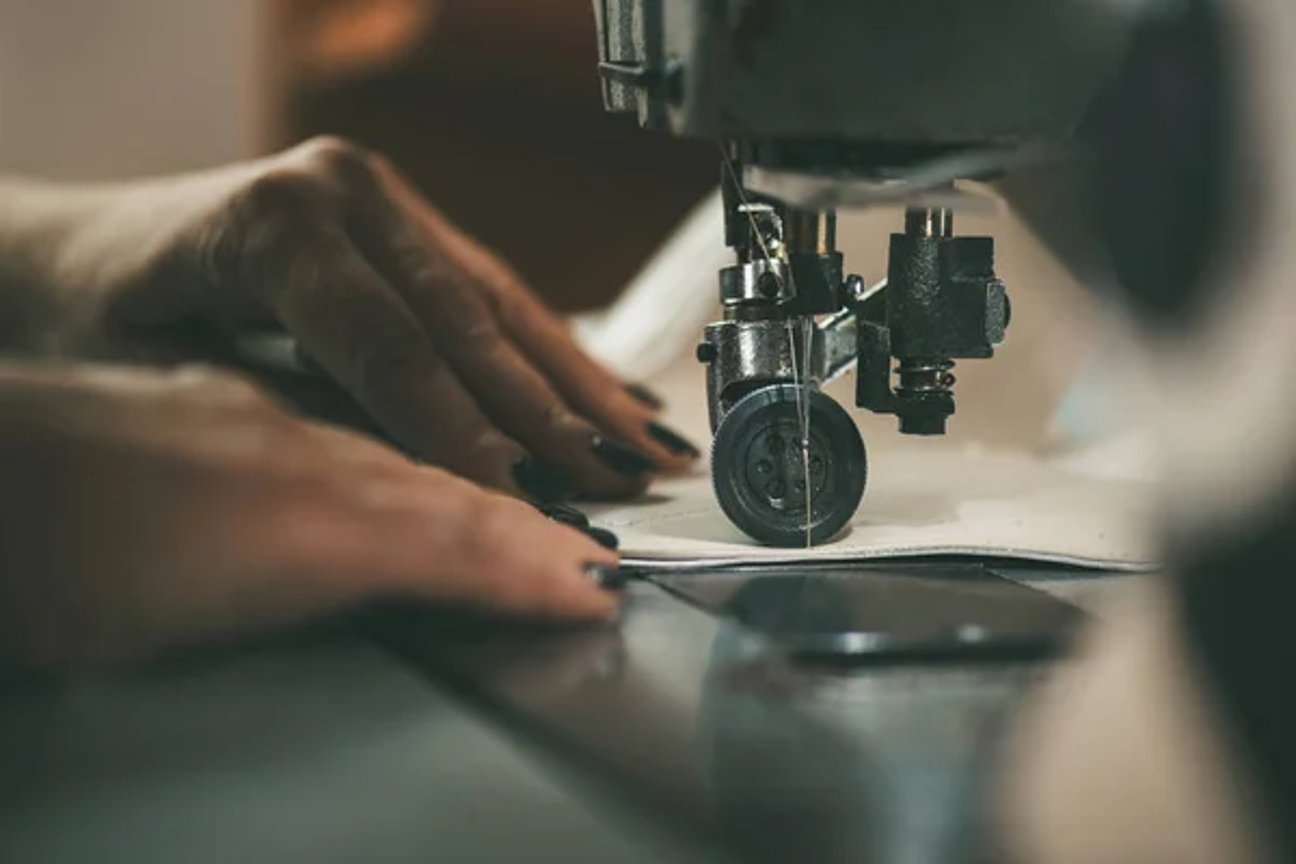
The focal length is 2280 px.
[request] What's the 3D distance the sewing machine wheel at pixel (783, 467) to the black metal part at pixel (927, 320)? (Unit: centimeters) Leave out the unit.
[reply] 3.5
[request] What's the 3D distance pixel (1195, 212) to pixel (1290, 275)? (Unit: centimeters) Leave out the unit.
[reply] 1.7
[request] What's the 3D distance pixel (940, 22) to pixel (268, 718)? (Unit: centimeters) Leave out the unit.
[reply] 14.4
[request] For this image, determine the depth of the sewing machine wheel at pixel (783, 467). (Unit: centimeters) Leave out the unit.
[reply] 39.4
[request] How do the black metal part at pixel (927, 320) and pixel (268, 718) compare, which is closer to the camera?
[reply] pixel (268, 718)
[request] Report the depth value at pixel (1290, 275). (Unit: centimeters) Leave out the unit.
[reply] 34.0
